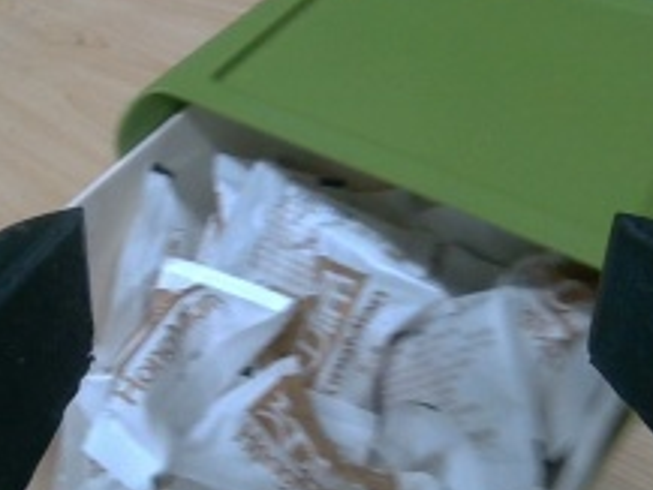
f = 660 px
- distance from camera to the spot at pixel (434, 323), in mm?
- About 182 mm.
- Is the spot at pixel (130, 4) located more distant from the camera compared to the spot at pixel (615, 25)? True or false?
- True.
- Let me know the depth of the spot at pixel (88, 401). [mm]
- About 176 mm.
- how far is the spot at pixel (434, 323) from the spot at pixel (615, 25) in real life
[mm]
- About 107 mm.
